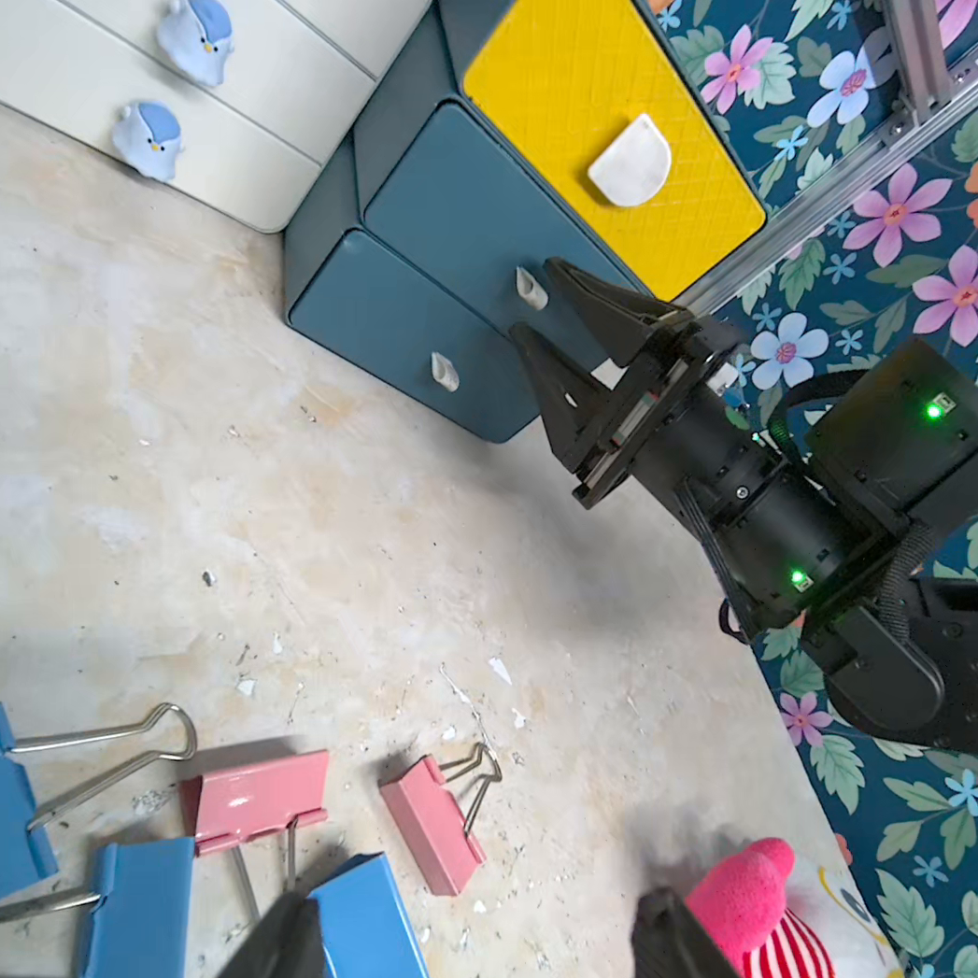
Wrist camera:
**sideways offset the pink binder clip seen at (426, 811) vs gripper
(1) left: 27 mm
(2) right: 27 mm**
1

**What distance is the drawer seen at (27, 52) from the camera at?
(1) 625 mm
(2) 275 mm
(3) 414 mm
(4) 182 mm**
2

**Left or right of the gripper: the drawer seen at (27, 52)?
(1) left
(2) right**
1

